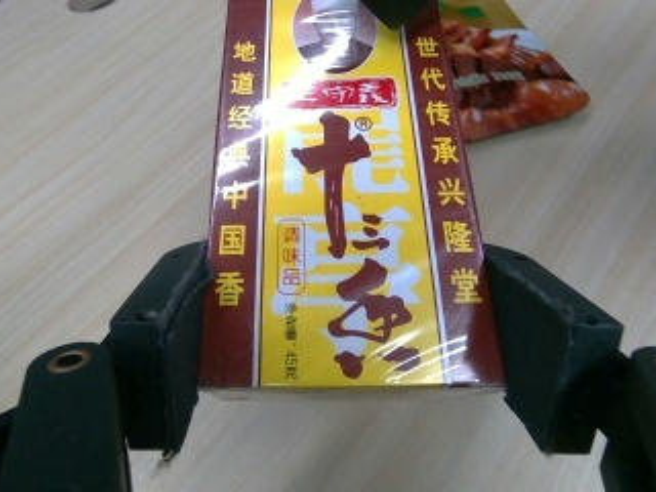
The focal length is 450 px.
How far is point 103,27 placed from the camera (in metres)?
0.326

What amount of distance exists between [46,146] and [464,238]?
27.2 centimetres

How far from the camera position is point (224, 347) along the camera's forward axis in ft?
0.266

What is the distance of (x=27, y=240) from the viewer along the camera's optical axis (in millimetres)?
226

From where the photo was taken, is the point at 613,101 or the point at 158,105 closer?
the point at 613,101

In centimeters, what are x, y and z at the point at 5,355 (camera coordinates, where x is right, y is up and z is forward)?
(-14.7, -5.0, 19.2)

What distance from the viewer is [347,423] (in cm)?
16.5

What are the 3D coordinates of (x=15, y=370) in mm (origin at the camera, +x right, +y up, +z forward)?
(-139, -55, 188)

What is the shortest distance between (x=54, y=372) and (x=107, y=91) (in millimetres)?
277

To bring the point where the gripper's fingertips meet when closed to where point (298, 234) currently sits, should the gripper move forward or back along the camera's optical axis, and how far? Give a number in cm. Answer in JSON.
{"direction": "back", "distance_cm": 2.6}

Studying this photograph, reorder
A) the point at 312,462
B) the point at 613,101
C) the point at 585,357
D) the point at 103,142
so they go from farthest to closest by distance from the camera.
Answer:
the point at 103,142, the point at 613,101, the point at 312,462, the point at 585,357

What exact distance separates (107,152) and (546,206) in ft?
0.772

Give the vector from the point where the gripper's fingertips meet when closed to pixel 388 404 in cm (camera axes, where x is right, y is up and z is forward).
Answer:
(1.9, -5.2, 5.3)

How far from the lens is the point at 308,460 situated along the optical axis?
0.523 feet

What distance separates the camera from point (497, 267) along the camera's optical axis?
85 millimetres

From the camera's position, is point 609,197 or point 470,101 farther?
point 470,101

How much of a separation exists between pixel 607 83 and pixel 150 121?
25.4 cm

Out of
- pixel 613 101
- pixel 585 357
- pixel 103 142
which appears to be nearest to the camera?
pixel 585 357

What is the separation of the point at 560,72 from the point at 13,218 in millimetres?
304

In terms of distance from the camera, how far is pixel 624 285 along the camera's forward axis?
181 mm

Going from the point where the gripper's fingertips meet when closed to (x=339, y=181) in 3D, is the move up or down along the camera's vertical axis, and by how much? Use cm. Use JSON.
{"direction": "up", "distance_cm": 2.1}

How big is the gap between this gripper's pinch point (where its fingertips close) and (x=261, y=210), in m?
0.033

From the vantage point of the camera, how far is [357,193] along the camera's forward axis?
90mm

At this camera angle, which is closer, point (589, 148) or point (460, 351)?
point (460, 351)

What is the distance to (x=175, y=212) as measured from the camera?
0.225 metres

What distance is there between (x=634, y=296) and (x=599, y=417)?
0.430ft

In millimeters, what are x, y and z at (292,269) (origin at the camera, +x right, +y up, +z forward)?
(-7, -5, 85)
